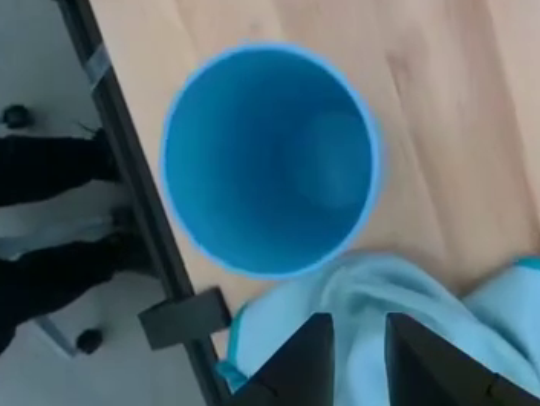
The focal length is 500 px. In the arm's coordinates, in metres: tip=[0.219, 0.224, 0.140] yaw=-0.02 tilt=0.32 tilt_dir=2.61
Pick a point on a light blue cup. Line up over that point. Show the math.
Light blue cup: pixel (270, 152)
Spot straight below the gripper: (425, 223)
Error right in the image ≈ -0.075 m
Error up in the image ≈ 0.036 m
Image right, in the arm's axes = (cos(yaw), sin(yaw)) = (cos(-0.02), sin(-0.02)) = (1.000, -0.020)
Image up, in the arm's axes = (-sin(yaw), cos(yaw)) = (0.020, 1.000)
Move = error right · image right + error up · image up = -0.075 · (1.000, -0.020) + 0.036 · (0.020, 1.000) = (-0.074, 0.037) m
Goal = tip + move = (0.219, 0.224) + (-0.074, 0.037) = (0.145, 0.261) m
Distance to move = √((-0.074)² + 0.037²) = 0.083 m
Lined up to begin with (within 0.02 m)? 0.083 ≥ 0.02, so no
